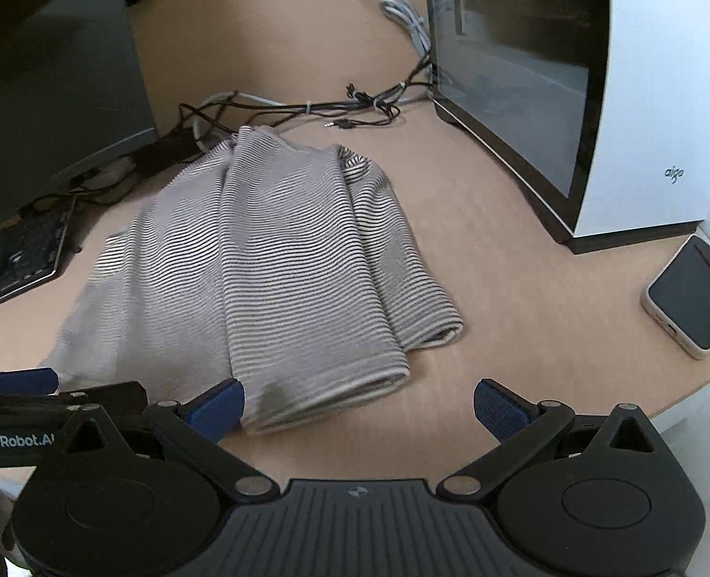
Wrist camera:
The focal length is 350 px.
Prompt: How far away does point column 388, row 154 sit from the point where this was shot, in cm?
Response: 36.5 centimetres

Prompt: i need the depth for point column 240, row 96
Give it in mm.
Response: 431 millimetres

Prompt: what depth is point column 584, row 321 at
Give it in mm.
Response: 184 millimetres

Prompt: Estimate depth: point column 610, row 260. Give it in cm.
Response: 21.6 centimetres

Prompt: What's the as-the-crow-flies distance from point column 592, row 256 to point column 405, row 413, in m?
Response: 0.186 metres

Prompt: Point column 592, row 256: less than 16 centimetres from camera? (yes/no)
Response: no

